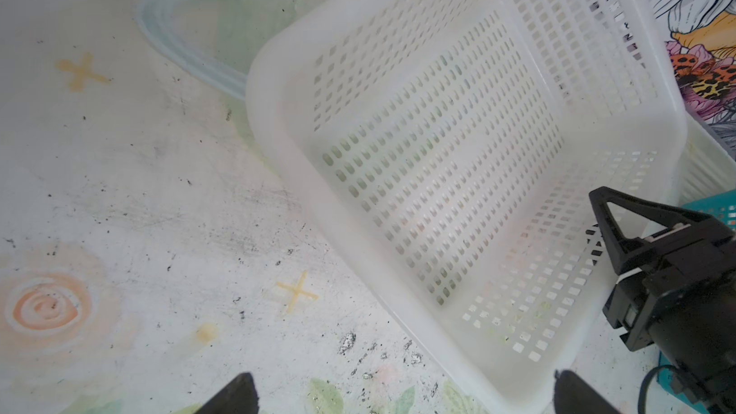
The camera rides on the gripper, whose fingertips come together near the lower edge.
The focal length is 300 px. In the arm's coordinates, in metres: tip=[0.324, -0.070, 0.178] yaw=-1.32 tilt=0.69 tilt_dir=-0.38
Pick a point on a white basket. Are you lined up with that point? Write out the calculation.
White basket: pixel (470, 90)
Going straight down, the gripper lands at: (312, 302)
Gap right in the picture ≈ 0.156 m
Gap up in the picture ≈ 0.193 m
Picture right, in the arm's axes = (cos(yaw), sin(yaw)) = (cos(-1.32), sin(-1.32)) = (0.248, -0.969)
Picture up, in the arm's axes = (-sin(yaw), cos(yaw)) = (0.969, 0.248)
Move = gap right × picture right + gap up × picture up = 0.156 × (0.248, -0.969) + 0.193 × (0.969, 0.248) = (0.226, -0.103) m
Goal = tip + move = (0.324, -0.070) + (0.226, -0.103) = (0.550, -0.173) m
Length of the move = √(0.226² + (-0.103)²) = 0.248 m
Lined up (within 0.02 m)? 0.248 ≥ 0.02, so no
